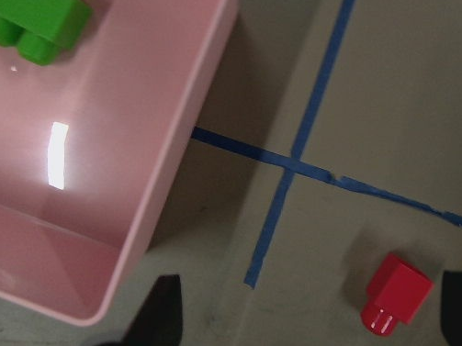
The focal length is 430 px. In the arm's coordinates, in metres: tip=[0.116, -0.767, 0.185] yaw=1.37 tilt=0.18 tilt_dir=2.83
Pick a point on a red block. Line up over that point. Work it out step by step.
Red block: at (397, 294)
Going straight down, the gripper lands at: (289, 215)
Offset right in the picture ~ 0.078 m
Offset up in the picture ~ -0.057 m
Picture right, in the arm's axes = (cos(yaw), sin(yaw)) = (cos(1.37), sin(1.37)) = (0.199, 0.980)
Picture up, in the arm's axes = (-sin(yaw), cos(yaw)) = (-0.980, 0.199)
Move = offset right * picture right + offset up * picture up = 0.078 * (0.199, 0.980) + (-0.057) * (-0.980, 0.199) = (0.071, 0.065) m
Target = tip + move = (0.116, -0.767) + (0.071, 0.065) = (0.187, -0.702) m
Distance to move = sqrt(0.071**2 + 0.065**2) = 0.096 m
Lined up before moving (within 0.02 m)? 0.096 >= 0.02, so no
